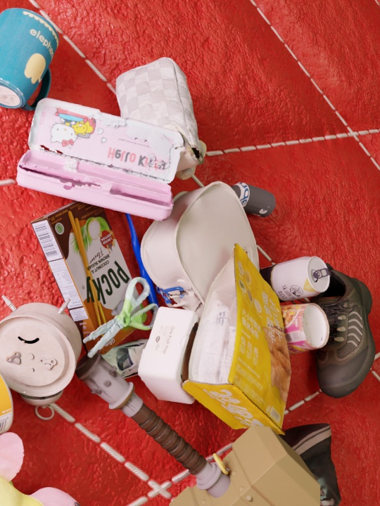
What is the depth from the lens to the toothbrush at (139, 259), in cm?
92.6
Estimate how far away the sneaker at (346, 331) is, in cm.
111.3
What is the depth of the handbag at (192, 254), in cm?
95.8
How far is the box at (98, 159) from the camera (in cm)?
84.1
